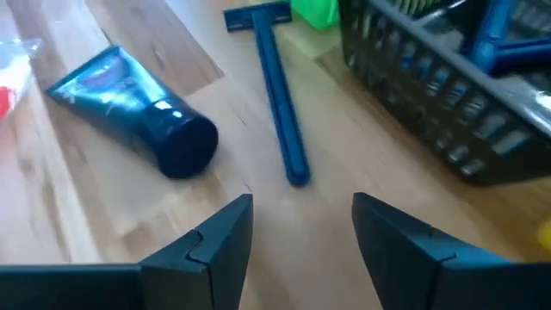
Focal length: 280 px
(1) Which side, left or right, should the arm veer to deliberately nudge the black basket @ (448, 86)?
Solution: right
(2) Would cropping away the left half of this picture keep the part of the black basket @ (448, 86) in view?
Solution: yes
